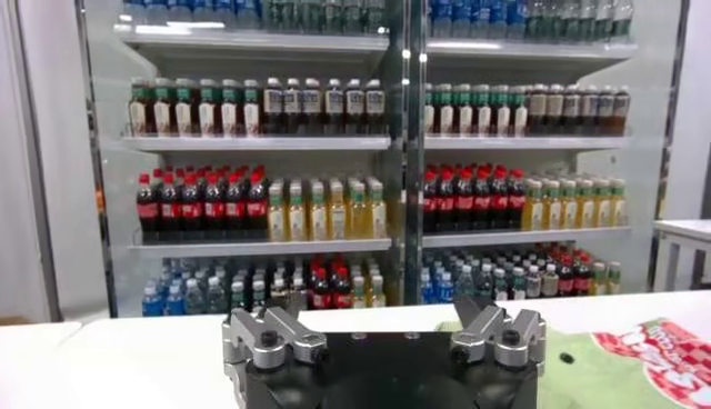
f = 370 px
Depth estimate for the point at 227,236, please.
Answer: About 4.2ft
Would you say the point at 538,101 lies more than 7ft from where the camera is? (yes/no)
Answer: No
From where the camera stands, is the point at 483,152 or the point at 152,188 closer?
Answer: The point at 152,188
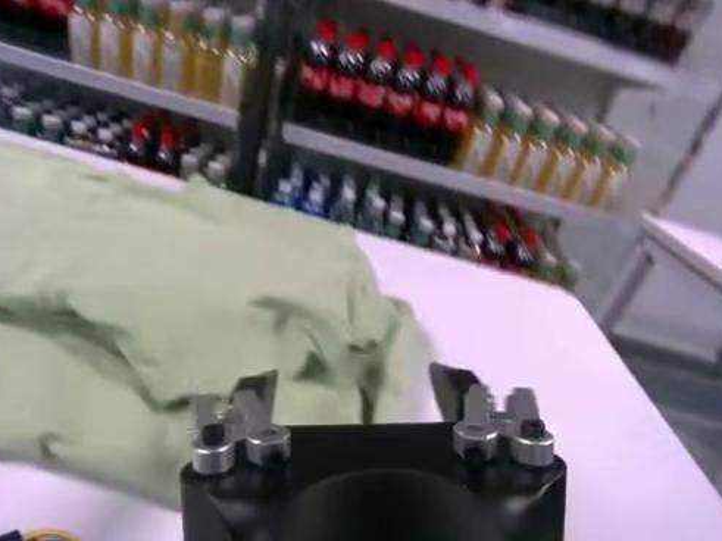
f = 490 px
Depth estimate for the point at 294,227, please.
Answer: About 1.6ft
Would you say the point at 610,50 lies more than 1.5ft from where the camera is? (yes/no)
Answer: Yes
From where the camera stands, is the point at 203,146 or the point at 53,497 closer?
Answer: The point at 53,497
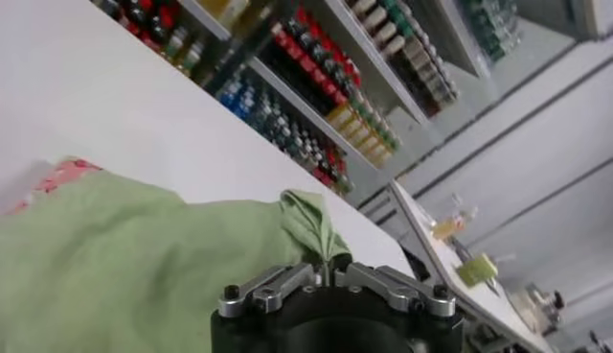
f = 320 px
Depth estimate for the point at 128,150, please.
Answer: About 1.0ft
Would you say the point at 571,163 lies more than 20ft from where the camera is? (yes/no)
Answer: No
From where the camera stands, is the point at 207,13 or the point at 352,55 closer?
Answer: The point at 207,13
